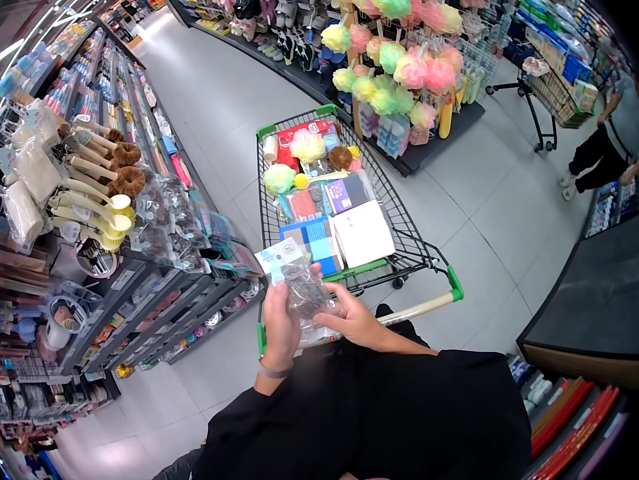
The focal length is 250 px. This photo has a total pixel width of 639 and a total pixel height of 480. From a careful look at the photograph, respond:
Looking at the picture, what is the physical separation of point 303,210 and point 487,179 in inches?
64.90

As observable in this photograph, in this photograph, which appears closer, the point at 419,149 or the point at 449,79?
the point at 449,79

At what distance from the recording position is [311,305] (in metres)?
0.346

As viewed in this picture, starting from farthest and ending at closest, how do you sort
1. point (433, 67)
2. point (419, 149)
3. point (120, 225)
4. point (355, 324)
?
point (419, 149) → point (433, 67) → point (120, 225) → point (355, 324)

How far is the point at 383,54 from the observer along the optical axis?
735mm

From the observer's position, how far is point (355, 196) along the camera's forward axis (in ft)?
2.844

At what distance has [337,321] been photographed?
0.350 metres

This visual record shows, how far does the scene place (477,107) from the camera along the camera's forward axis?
1735mm

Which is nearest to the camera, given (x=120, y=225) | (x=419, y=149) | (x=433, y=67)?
(x=120, y=225)

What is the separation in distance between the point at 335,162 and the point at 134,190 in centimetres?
72.5

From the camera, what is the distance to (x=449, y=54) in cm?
65.9

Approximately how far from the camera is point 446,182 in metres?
1.642

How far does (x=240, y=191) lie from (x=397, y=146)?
127.5 centimetres

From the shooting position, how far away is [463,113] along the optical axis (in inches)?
66.64

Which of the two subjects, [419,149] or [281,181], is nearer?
[281,181]

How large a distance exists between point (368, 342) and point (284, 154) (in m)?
0.848

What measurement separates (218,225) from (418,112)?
107.4 cm

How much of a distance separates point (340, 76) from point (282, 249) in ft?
3.549

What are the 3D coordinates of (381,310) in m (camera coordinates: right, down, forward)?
(0.185, 0.206, 0.692)

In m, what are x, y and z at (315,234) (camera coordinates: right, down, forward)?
(-0.014, -0.018, 0.830)

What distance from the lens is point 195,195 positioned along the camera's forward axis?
165.5 centimetres

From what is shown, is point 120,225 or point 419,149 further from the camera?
point 419,149

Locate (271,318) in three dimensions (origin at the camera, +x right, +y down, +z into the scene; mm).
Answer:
(-69, 114, 342)
